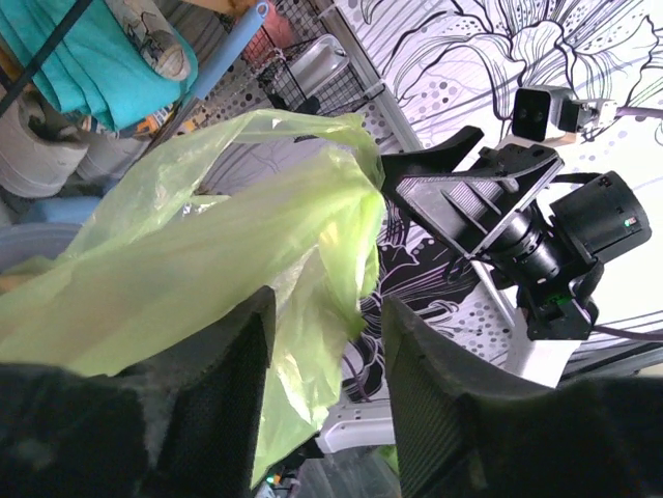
Operator: From where this photo was taken, how far away is the spot at (x=208, y=411)? [cm]
Robot: 7.2
Operator: Which of the spot at (x=278, y=97) or the spot at (x=189, y=94) is the shorter distance from the camera?
Robot: spot at (x=189, y=94)
Operator: how far past the spot at (x=388, y=356) is the spot at (x=506, y=118), depth-wise
[cm]
Robot: 57.9
Operator: Guess how far the spot at (x=623, y=264) is from the lens. [cm]
Robot: 71.5
Operator: Estimate how far from the lens the spot at (x=491, y=292) is. [cm]
Robot: 81.4
Operator: How far is the spot at (x=506, y=118) away from the spot at (x=623, y=264)? [cm]
Robot: 33.6
